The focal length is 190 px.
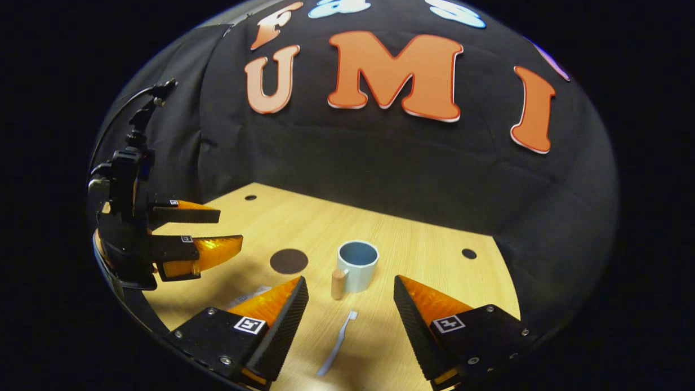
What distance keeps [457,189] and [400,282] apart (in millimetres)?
515

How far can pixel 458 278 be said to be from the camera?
36.0cm

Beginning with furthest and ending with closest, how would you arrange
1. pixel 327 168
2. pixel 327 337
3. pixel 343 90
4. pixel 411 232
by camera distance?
pixel 327 168 → pixel 411 232 → pixel 343 90 → pixel 327 337

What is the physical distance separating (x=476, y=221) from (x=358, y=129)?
567 millimetres

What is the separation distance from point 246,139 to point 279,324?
2.644ft

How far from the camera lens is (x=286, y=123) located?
0.617 meters

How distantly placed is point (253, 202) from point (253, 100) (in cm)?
50.5

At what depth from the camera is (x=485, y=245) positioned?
0.471 m

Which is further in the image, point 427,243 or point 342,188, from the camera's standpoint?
point 342,188

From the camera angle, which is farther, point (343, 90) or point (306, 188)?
point (306, 188)

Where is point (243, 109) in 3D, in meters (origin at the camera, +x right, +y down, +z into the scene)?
(-0.439, -0.417, 0.588)

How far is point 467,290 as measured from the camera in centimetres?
31.6

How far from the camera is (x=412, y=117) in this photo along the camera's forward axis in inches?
17.56

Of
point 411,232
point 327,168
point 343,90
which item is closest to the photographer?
point 343,90

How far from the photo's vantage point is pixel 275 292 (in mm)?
106

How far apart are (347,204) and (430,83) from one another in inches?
23.11

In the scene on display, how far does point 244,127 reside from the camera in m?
0.632

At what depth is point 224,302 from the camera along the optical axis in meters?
0.255

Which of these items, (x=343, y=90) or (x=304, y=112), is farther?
(x=304, y=112)

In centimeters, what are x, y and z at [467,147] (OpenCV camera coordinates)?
(34.8, -16.3, 42.5)

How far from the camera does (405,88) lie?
1.306 feet

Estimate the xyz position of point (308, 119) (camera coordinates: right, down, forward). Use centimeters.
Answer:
(-13.6, -30.6, 57.5)

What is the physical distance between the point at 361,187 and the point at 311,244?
30.5 cm
